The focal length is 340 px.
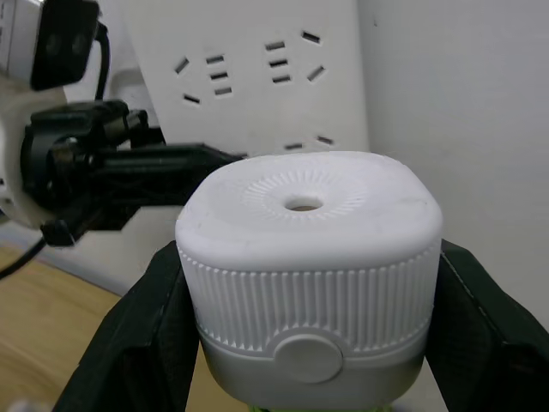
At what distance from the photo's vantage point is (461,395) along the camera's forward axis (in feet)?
0.212

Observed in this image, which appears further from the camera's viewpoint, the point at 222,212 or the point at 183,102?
the point at 183,102

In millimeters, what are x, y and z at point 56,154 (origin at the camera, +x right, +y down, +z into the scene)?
(-86, -20, 131)

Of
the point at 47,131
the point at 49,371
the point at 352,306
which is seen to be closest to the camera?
the point at 352,306

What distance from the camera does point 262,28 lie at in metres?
0.135

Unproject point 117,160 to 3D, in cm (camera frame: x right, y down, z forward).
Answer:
(-6.4, -1.9, 13.8)

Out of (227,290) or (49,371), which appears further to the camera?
(49,371)

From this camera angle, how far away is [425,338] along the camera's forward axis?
71mm

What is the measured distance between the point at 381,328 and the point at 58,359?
398 mm

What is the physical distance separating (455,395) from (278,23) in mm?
133

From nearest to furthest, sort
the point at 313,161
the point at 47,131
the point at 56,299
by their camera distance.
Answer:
the point at 313,161 → the point at 47,131 → the point at 56,299

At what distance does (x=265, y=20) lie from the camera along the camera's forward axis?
0.133 meters

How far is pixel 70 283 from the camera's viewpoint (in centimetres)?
42.6

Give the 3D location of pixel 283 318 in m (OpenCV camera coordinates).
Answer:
(0.002, 0.020, 0.061)

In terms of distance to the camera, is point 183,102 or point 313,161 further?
point 183,102

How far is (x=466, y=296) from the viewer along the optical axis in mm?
64

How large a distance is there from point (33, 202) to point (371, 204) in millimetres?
136

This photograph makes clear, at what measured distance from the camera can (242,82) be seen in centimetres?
14.7

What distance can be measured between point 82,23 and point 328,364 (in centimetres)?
15.5

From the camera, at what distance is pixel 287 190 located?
84 millimetres

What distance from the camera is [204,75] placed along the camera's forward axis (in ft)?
0.486
